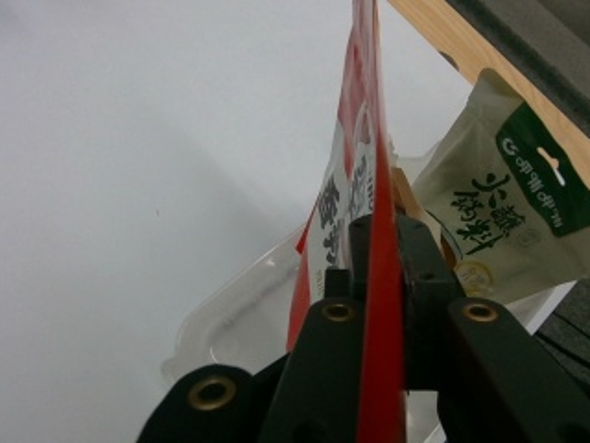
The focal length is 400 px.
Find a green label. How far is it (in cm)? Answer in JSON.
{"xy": [561, 198], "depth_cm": 21.8}
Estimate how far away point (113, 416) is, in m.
0.263
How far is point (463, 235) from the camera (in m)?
0.284
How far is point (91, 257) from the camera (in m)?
0.295
